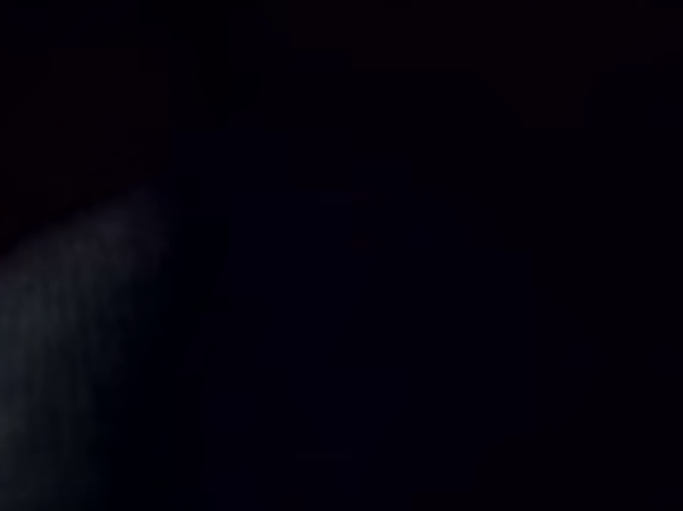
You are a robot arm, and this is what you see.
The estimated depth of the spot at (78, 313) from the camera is 6.1 centimeters.
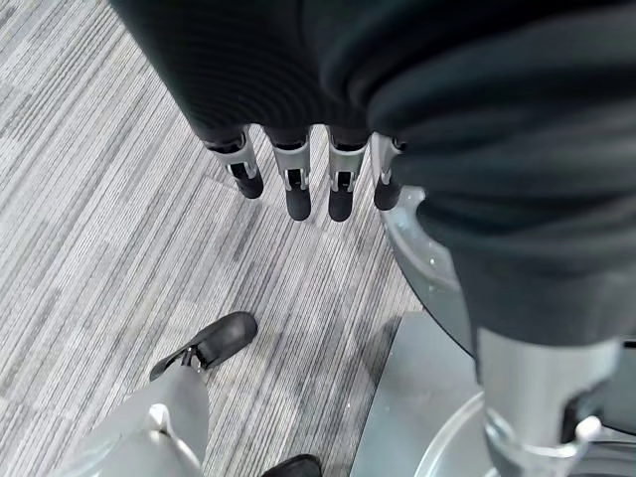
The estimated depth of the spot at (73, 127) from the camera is 53.2 centimeters.
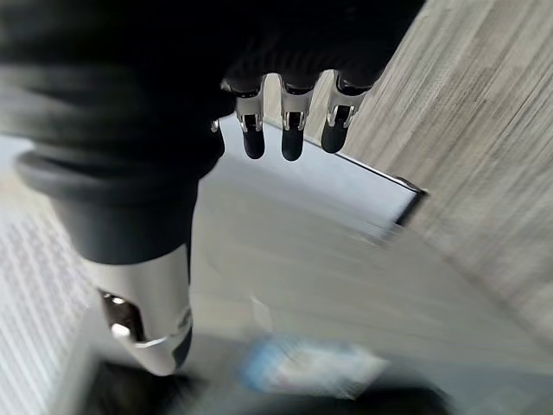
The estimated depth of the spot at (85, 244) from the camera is 5.7 centimeters.
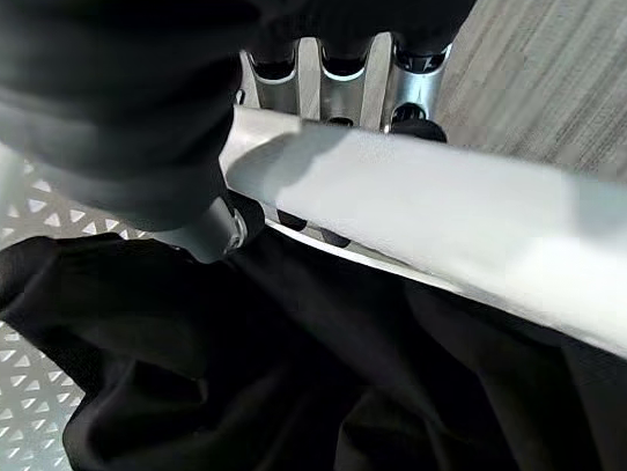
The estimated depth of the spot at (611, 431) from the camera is 9.4 centimeters.
